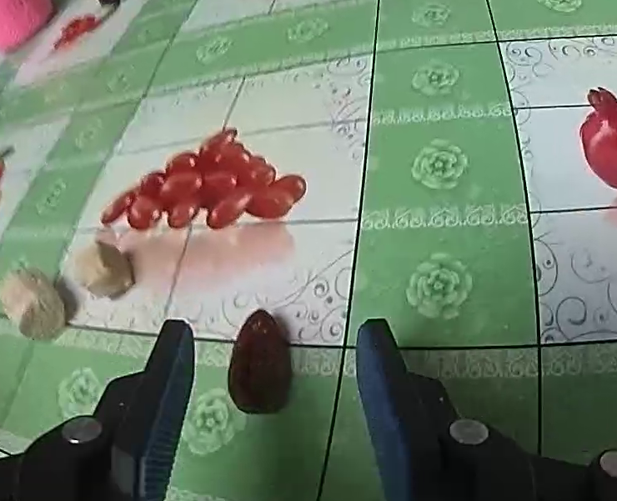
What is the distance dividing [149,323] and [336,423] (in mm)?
80

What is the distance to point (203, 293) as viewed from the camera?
0.589 feet

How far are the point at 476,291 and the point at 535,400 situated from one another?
0.125ft

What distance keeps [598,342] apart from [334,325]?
0.260 feet

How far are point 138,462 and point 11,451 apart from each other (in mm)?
132

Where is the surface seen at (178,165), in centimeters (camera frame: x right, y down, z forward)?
(-5.8, -3.8, 22.3)

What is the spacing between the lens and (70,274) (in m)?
0.207

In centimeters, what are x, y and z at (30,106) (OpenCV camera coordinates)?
(-20.3, -10.3, 32.6)

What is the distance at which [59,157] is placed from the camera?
0.267 meters

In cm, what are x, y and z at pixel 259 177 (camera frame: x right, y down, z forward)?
(-1.9, -2.9, 20.2)

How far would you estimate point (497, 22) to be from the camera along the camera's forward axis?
213 mm

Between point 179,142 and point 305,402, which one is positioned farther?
point 179,142

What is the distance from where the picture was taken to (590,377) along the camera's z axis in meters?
0.122

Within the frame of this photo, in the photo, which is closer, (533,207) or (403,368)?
(403,368)

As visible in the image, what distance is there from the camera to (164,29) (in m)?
0.315

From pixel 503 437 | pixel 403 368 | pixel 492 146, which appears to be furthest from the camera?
pixel 492 146

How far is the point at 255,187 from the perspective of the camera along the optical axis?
0.199 metres

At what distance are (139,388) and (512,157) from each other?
0.466ft

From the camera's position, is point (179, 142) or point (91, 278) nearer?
point (91, 278)

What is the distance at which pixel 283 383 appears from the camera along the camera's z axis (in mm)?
147

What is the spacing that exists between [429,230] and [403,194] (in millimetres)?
18

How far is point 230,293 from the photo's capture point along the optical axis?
17.6 cm

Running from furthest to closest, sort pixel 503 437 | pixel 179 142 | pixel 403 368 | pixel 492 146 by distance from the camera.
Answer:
1. pixel 179 142
2. pixel 492 146
3. pixel 403 368
4. pixel 503 437
